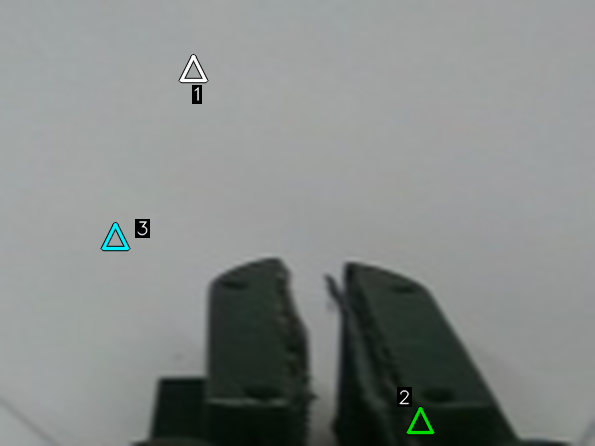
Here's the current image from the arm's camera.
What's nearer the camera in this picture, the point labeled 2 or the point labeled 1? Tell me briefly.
Closer: the point labeled 2
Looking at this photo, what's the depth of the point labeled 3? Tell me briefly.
Its depth is about 13 cm.
